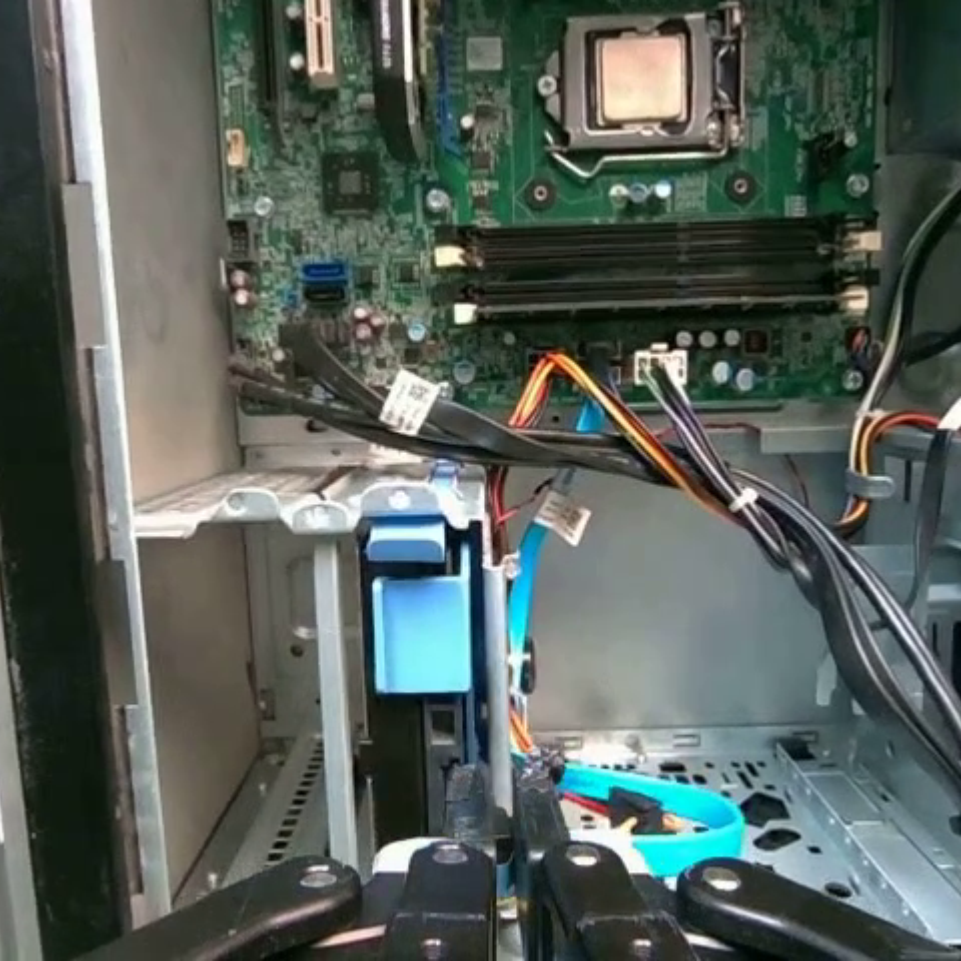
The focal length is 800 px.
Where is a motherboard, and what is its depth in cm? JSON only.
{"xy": [477, 185], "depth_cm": 29.7}
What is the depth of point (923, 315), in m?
0.305
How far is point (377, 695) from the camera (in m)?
0.182
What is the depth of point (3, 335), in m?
0.153
